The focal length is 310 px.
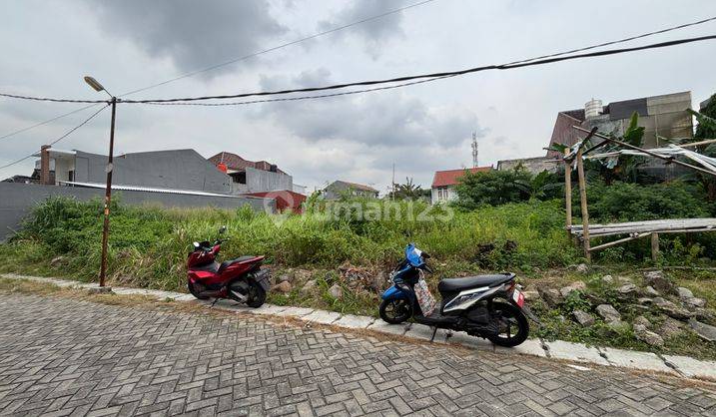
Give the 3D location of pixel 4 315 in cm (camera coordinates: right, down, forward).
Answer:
(-580, 176, 511)

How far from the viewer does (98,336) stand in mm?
4071

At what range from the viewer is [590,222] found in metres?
8.15

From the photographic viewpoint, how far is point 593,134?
5092mm

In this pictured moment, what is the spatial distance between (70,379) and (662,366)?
5704 mm

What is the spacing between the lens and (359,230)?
757 centimetres

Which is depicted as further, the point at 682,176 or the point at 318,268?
the point at 682,176

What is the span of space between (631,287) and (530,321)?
144cm

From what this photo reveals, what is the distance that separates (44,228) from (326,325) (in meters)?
11.2

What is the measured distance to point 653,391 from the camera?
2.61 metres

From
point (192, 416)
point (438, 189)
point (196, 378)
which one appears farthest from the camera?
point (438, 189)

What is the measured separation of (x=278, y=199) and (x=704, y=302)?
22672mm

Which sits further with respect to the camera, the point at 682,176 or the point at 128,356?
the point at 682,176

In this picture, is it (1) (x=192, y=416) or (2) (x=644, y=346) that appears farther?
(2) (x=644, y=346)

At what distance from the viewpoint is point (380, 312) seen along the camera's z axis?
4214mm

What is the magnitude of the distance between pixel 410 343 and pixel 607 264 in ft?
13.9

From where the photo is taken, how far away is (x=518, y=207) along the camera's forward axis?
445 inches

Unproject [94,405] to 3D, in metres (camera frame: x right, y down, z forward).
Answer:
(-2.18, 1.63, 2.58)

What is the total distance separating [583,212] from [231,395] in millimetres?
6180

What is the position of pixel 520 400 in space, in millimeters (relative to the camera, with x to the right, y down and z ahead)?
(1314, 1553, 2509)

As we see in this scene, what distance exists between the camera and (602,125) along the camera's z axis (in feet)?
52.9

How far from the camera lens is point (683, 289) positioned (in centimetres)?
411

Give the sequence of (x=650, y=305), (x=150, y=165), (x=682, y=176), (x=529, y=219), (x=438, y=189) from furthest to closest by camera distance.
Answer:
1. (x=438, y=189)
2. (x=150, y=165)
3. (x=682, y=176)
4. (x=529, y=219)
5. (x=650, y=305)
